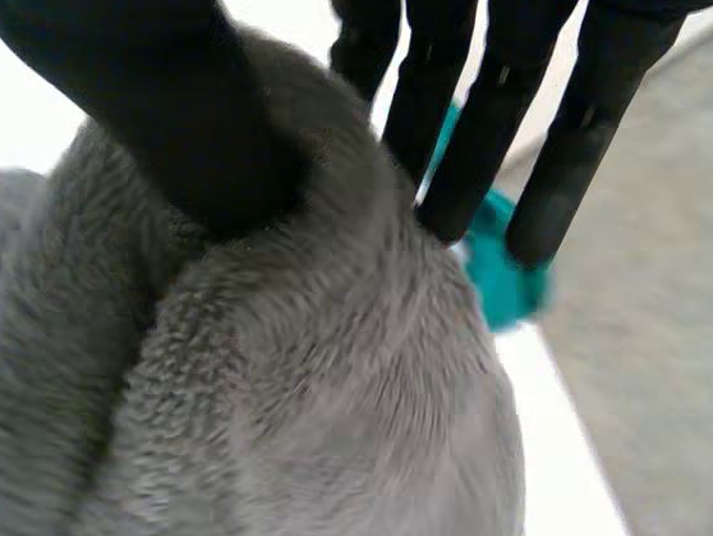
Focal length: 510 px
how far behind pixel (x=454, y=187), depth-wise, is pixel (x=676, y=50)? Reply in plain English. I'd say 64.2 cm.
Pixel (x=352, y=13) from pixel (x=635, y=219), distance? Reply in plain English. Just about 70.8 cm.
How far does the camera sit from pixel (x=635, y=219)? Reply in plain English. Roughly 70.5 cm.
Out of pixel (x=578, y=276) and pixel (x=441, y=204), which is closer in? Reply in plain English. Pixel (x=441, y=204) is nearer.
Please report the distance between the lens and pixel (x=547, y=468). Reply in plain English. Close to 44.8 cm.
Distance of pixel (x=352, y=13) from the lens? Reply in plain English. That's 12.1 cm.
